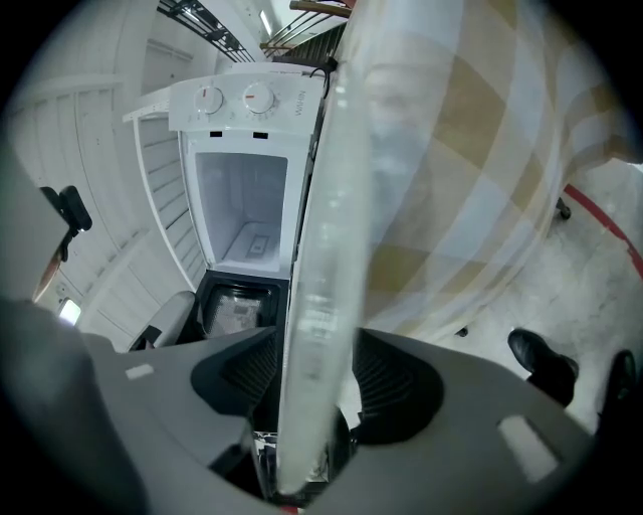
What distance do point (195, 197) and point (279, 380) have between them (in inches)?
15.85

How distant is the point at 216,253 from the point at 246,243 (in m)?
0.14

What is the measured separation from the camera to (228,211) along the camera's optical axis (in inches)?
15.92

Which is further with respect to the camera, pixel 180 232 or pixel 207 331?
pixel 180 232

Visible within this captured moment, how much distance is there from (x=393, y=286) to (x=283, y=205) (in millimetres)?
254

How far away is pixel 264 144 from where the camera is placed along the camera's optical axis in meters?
0.21

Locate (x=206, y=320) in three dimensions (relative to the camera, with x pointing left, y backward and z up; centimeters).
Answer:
(25.9, -28.5, -15.1)

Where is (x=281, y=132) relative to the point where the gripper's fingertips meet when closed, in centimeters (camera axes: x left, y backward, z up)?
(5.0, -8.4, 23.8)

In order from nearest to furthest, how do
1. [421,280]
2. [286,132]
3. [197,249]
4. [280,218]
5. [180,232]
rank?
[421,280]
[286,132]
[280,218]
[180,232]
[197,249]

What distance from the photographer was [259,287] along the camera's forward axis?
0.36m

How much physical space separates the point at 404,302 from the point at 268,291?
0.33 metres

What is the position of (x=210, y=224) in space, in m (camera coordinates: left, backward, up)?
(0.253, -0.306, 0.069)

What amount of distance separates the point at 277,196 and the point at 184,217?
1.44 metres

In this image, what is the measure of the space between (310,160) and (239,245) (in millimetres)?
350

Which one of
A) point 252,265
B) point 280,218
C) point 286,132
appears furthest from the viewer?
point 280,218

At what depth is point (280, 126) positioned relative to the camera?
0.573ft

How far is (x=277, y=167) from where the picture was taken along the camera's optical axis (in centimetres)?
44.9

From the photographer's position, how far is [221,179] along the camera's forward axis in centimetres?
32.0

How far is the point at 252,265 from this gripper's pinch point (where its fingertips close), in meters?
0.34

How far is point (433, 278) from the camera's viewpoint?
0.08m

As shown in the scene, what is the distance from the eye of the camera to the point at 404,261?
7.2 centimetres

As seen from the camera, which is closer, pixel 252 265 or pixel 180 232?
pixel 252 265

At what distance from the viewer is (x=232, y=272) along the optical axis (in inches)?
14.61

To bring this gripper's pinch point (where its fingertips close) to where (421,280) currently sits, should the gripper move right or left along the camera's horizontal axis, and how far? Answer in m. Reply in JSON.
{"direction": "right", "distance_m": 0.069}

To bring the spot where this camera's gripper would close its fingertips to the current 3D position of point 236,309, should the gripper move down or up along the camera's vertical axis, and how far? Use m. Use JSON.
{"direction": "down", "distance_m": 0.078}

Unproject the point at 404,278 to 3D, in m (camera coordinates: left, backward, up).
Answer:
(-0.049, -0.080, -0.014)

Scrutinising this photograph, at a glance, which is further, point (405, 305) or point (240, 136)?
point (240, 136)
